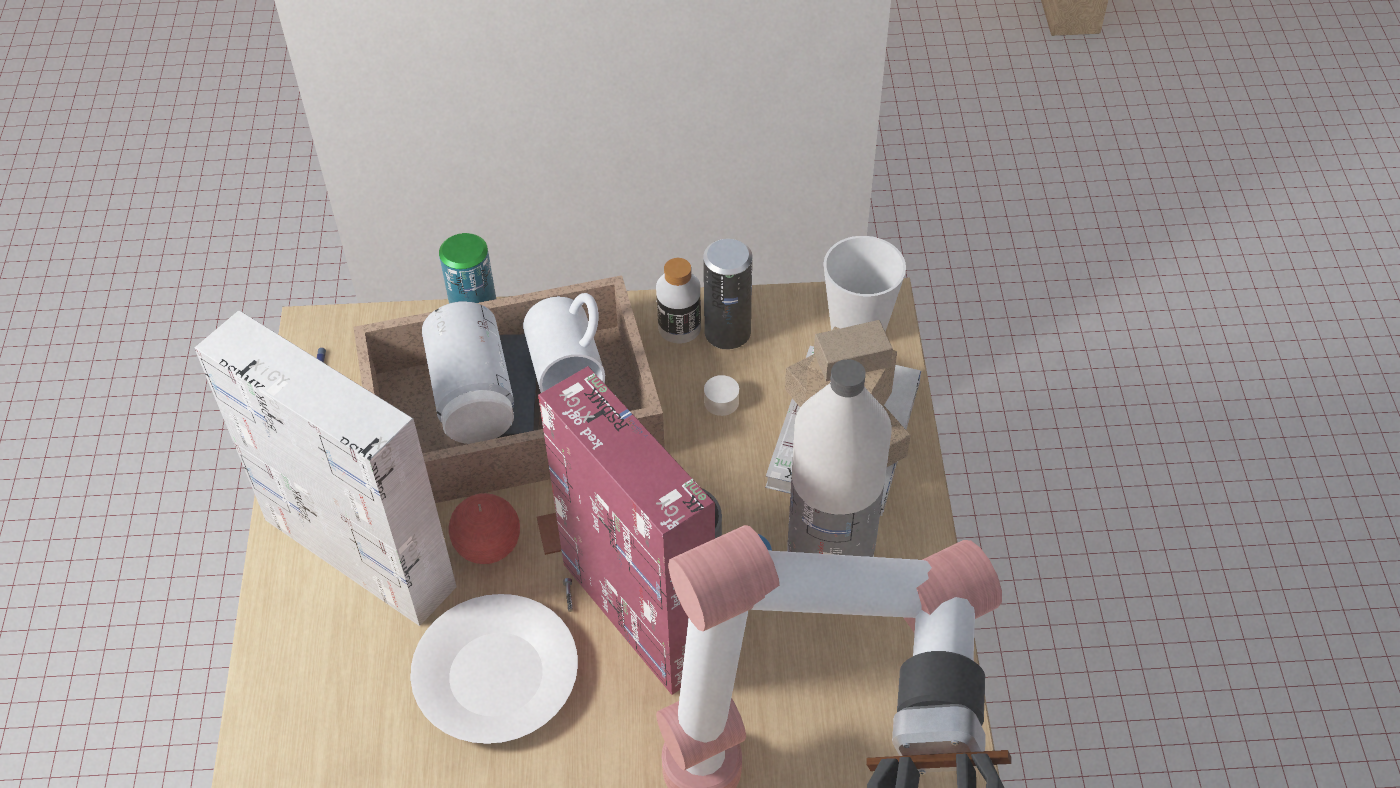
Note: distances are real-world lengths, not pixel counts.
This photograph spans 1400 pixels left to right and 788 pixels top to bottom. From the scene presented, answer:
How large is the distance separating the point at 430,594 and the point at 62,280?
1.774 m

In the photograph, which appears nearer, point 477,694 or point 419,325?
point 477,694

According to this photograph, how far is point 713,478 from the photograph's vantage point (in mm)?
1684

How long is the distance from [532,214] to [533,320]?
0.571 metres

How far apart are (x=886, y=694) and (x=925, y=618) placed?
0.392 m

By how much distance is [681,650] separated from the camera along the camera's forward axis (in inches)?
58.00

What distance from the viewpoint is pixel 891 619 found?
5.171 feet

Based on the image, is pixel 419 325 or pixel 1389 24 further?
pixel 1389 24

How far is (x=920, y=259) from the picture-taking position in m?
3.013

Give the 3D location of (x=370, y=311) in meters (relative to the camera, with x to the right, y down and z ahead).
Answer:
(-0.383, -0.096, 1.835)

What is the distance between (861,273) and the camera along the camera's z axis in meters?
1.793

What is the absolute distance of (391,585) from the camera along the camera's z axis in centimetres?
154.5

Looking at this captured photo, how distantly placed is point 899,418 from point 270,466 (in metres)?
0.656

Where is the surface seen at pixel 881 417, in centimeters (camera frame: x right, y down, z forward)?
(16.3, 2.1, 141.5)

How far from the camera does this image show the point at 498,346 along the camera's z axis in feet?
5.476

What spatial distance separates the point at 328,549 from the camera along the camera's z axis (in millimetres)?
1591

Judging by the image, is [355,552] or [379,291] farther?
[379,291]
